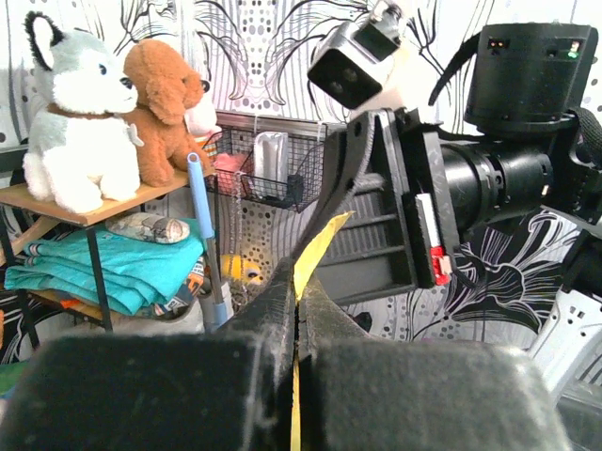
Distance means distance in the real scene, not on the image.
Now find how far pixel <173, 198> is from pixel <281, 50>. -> roughly 44.2 cm
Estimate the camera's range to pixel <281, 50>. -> roughly 76.6 cm
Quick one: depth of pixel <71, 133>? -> roughly 47.3 cm
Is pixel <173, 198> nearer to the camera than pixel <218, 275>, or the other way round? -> pixel <218, 275>
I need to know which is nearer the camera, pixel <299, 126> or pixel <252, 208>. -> pixel <299, 126>
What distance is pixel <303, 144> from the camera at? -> roughly 79.7 cm
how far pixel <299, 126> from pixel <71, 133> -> roughly 44.7 cm
